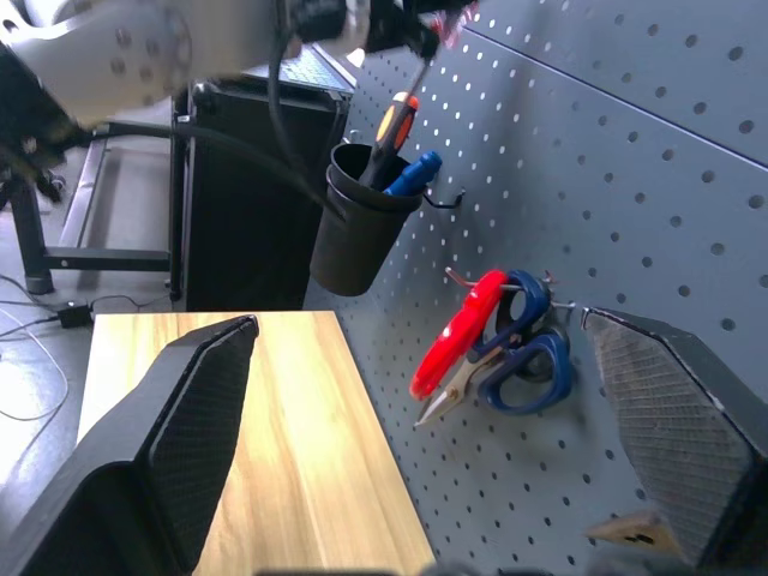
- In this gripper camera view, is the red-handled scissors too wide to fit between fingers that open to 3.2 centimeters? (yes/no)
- no
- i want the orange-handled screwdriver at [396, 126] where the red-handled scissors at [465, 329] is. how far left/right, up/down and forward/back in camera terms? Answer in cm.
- right: 3.9 centimeters, down: 14.5 centimeters, back: 6.4 centimeters
